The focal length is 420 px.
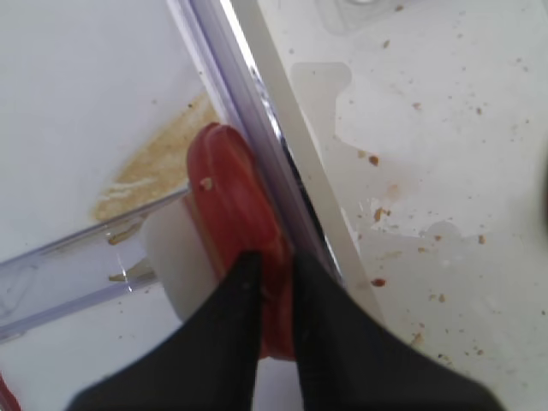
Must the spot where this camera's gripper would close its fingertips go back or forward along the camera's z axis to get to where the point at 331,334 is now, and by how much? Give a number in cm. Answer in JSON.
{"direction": "back", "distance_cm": 4.6}

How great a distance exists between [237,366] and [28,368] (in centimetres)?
19.7

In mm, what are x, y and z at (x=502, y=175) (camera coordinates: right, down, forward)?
(92, -4, 172)

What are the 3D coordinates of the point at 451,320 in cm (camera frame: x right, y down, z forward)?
(7.8, 6.0, 18.8)

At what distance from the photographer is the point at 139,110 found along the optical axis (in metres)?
0.178

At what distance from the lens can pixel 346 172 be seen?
176 mm

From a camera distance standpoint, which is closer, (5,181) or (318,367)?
(318,367)

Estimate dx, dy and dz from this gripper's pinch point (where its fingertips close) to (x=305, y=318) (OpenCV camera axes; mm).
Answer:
(6, 1, -29)

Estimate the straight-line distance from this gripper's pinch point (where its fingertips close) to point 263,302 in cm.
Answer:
1.0

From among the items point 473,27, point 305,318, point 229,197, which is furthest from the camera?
point 473,27

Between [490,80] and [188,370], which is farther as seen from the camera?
[490,80]

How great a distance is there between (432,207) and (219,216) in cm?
9.5

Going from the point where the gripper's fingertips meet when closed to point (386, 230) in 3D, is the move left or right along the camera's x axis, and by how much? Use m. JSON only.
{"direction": "right", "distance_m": 0.047}

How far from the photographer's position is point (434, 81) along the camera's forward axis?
16.6 cm

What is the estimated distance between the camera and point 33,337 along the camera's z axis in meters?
0.207

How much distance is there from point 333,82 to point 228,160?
6.2cm

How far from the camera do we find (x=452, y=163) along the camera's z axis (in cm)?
17.2

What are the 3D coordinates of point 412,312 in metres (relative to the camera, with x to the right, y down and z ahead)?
(0.061, 0.056, 0.188)

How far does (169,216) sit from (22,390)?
0.158m

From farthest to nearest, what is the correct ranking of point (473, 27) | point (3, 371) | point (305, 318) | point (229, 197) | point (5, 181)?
point (3, 371) > point (5, 181) > point (473, 27) > point (229, 197) > point (305, 318)

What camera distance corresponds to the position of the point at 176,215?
13.4 centimetres

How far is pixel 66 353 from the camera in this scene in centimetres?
20.7

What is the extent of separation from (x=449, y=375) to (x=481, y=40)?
14.1cm

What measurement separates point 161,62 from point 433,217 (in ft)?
0.428

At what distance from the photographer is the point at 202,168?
0.135 metres

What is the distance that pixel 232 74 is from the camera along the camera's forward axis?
0.562 ft

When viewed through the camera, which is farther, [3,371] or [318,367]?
[3,371]
